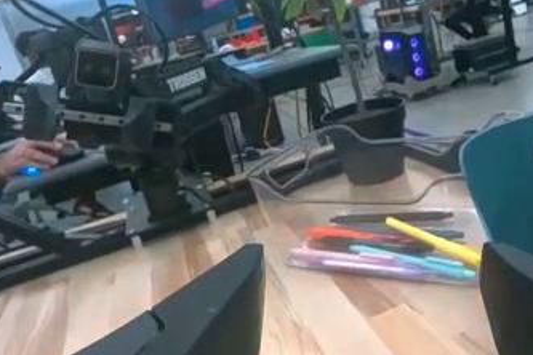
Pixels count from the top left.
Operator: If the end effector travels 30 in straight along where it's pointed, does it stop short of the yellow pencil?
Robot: no
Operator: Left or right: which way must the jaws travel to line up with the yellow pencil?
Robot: right
